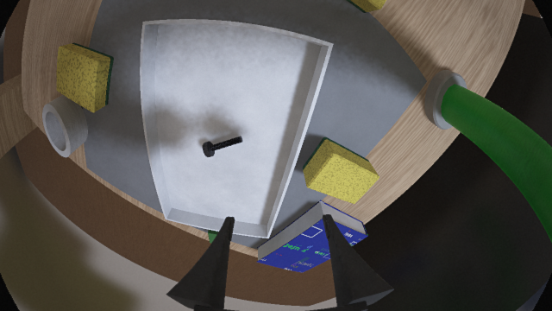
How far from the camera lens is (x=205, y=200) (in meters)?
0.28

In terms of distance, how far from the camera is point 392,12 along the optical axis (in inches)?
5.51

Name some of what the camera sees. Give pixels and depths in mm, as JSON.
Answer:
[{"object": "book", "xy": [308, 239], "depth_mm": 298}, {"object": "sponge", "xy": [339, 172], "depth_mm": 209}, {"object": "tray", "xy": [224, 104], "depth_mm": 200}, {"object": "bolt", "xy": [211, 148], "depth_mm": 216}]

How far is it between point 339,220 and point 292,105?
0.668 ft

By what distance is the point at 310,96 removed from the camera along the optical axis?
182 mm

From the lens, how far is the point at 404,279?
0.32 metres

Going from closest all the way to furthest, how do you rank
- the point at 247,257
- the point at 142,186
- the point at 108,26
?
the point at 108,26 → the point at 142,186 → the point at 247,257

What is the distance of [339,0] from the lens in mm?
138

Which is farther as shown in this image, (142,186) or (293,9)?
(142,186)

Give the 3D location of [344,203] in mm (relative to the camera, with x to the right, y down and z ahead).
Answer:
(120, 84, 304)

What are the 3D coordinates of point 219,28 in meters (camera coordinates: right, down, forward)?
(-0.057, -0.128, 0.153)

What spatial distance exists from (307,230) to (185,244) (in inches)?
93.13

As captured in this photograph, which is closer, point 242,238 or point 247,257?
point 242,238

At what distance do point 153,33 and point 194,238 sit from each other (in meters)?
2.28

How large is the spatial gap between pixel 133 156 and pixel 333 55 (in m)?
0.32

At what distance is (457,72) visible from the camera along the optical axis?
0.17 m

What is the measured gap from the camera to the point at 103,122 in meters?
0.20

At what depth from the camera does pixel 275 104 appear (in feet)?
0.66
